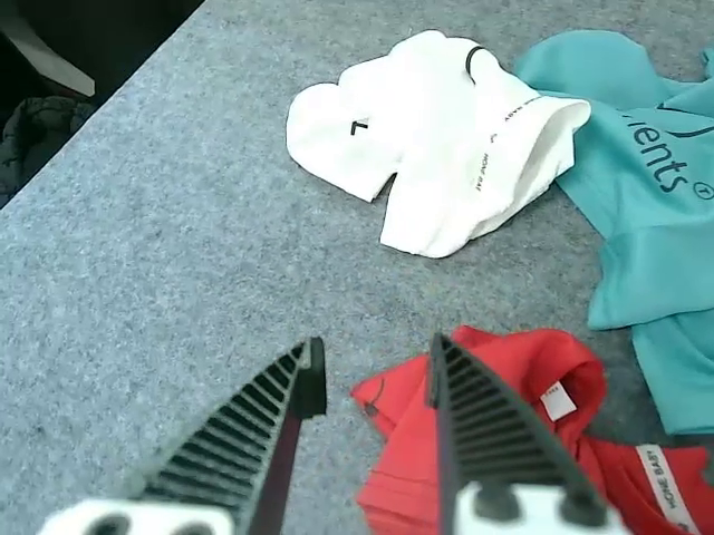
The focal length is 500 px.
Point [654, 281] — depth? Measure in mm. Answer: The camera is 267 mm from point [654, 281].
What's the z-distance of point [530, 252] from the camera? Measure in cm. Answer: About 31.7 cm from the camera.
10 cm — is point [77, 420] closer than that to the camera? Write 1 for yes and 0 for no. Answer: 0
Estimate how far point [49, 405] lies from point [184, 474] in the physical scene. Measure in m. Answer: I get 0.290 m.
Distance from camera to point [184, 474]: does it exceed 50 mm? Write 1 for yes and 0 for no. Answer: 1
